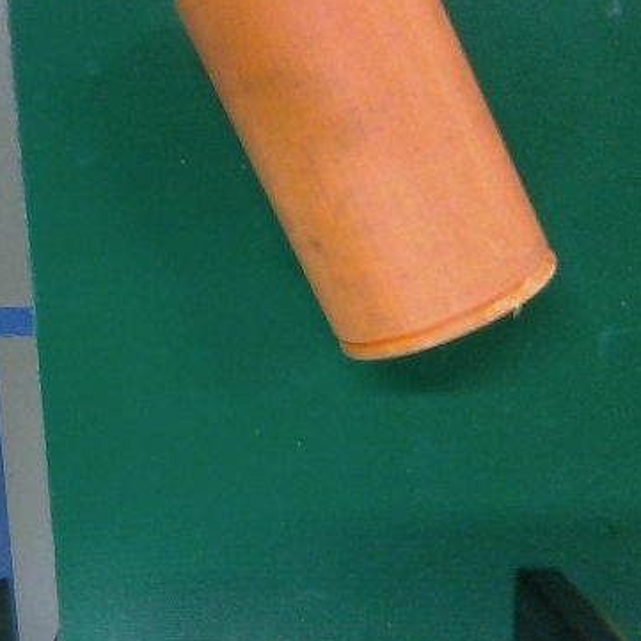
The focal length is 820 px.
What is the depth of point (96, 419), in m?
0.20
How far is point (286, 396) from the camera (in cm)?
19.4
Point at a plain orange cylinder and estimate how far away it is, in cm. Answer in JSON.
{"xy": [318, 23], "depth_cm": 14.4}
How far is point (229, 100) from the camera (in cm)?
16.1
